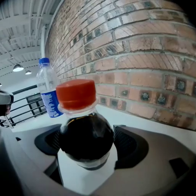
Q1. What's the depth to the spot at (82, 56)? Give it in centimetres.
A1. It's roughly 30.9 cm from the lens.

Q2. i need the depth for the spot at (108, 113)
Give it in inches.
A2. Around 10.8 in.

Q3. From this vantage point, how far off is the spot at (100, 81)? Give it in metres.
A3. It's about 0.298 m away.

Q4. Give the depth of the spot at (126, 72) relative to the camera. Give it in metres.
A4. 0.206 m.

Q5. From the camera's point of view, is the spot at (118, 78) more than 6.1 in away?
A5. yes

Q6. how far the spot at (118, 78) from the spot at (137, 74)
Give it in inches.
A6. Around 3.1 in.

